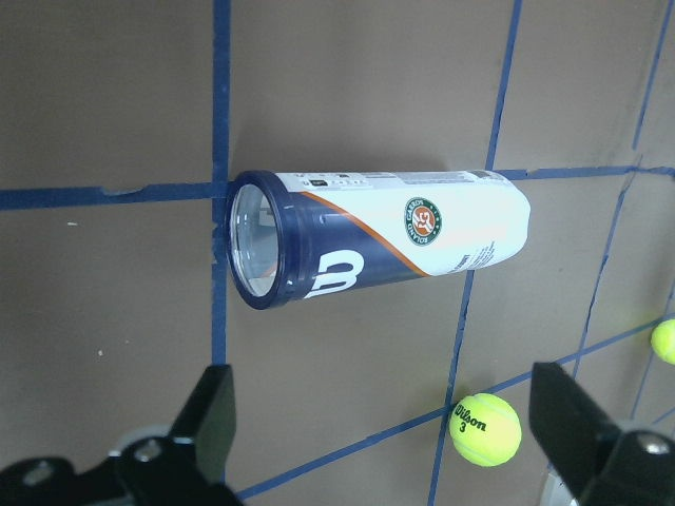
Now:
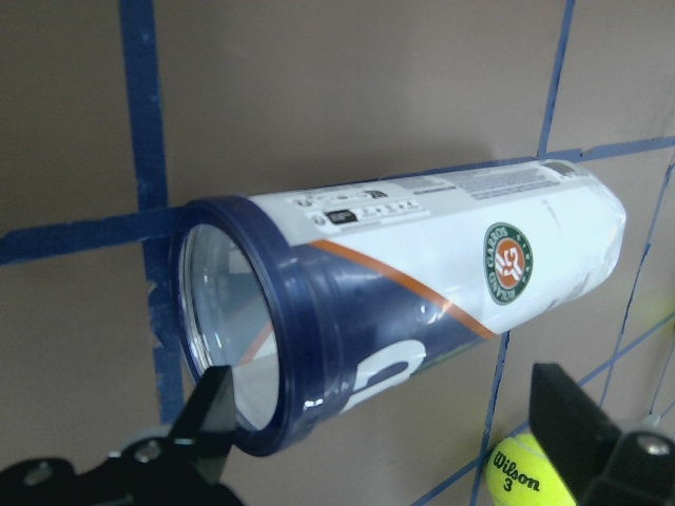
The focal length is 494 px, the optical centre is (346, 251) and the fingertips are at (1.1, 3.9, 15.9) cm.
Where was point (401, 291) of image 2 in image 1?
[347, 222]
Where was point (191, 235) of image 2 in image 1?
[240, 192]
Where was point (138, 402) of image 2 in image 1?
[200, 295]
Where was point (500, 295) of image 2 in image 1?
[416, 238]
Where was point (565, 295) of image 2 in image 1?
[476, 255]
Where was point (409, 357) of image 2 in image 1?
[353, 262]
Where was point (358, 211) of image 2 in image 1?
[328, 181]
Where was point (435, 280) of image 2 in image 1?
[369, 221]
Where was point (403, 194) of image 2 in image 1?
[359, 177]
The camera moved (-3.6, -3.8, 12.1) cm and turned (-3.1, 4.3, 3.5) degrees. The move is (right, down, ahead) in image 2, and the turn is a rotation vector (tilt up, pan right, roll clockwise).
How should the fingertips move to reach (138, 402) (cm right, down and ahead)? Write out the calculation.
Match in image 1: (200, 295)
Lens distortion: small
Without the rotation = (200, 295) rotated by (3.1, -4.3, -3.5) degrees = (162, 279)
Shift in y = 279 - 402 = -123 px
Pixels from centre = 279 - 251 = 28 px
Depth = (focal length * move down - pixels from centre * move ahead) / shift = (494 * (-3.8) - 28 * 12.1) / (-123) = (-1877.2 - 338.8) / (-123) = -2216 / (-123) = 18.0 cm
Right of the camera = (x - centre x) * depth / focal length = (138 - 346) * 18.0 / 494 = -7.6 cm
Down from the camera = (y - centre y) * depth / focal length = (402 - 251) * 18.0 / 494 = 5.5 cm
Offset = (right, down, depth) - fingertips = (-7.6, 5.5, 18.0) - (1.1, 3.9, 15.9) = (-8.7, 1.6, 2.1) cm
Would the fingertips close on that exact spot? no
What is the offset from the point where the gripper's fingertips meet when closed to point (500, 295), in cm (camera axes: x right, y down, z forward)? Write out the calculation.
Match in image 1: (416, 238)
Lens distortion: small
Without the rotation = (416, 238) rotated by (3.1, -4.3, -3.5) degrees = (377, 208)
Shift in x = 377 - 500 = -123 px
Pixels from centre = 377 - 346 = 31 px
Depth = (focal length * move right - pixels from centre * move ahead) / shift = (494 * (-3.6) - 31 * 12.1) / (-123) = (-1778.4 - 375.1) / (-123) = -2153.5 / (-123) = 17.5 cm
Right of the camera = (x - centre x) * depth / focal length = (500 - 346) * 17.5 / 494 = 5.5 cm
Down from the camera = (y - centre y) * depth / focal length = (295 - 251) * 17.5 / 494 = 1.6 cm
Offset = (right, down, depth) - fingertips = (5.5, 1.6, 17.5) - (1.1, 3.9, 15.9) = (4.4, -2.3, 1.6) cm
Would the fingertips close on that exact spot? no
